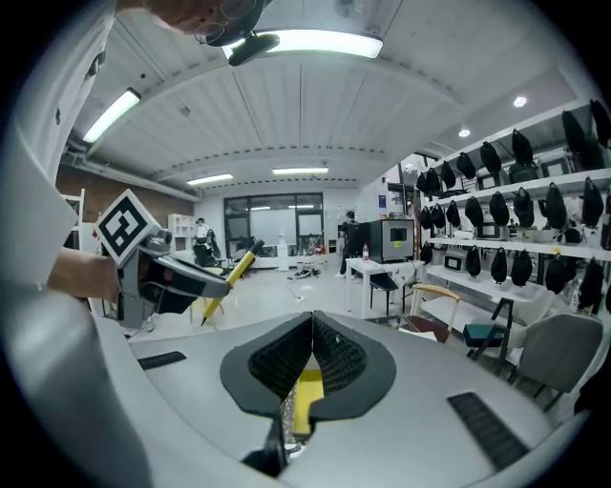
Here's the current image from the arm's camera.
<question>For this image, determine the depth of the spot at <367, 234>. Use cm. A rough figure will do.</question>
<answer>175</answer>
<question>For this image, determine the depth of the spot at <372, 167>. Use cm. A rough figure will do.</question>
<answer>329</answer>
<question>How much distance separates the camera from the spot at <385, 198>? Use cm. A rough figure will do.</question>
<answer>459</answer>
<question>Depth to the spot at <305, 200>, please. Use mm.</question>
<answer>4462</answer>
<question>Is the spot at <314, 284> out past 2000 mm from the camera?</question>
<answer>Yes</answer>
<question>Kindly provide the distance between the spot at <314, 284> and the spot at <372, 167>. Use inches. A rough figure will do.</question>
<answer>127</answer>
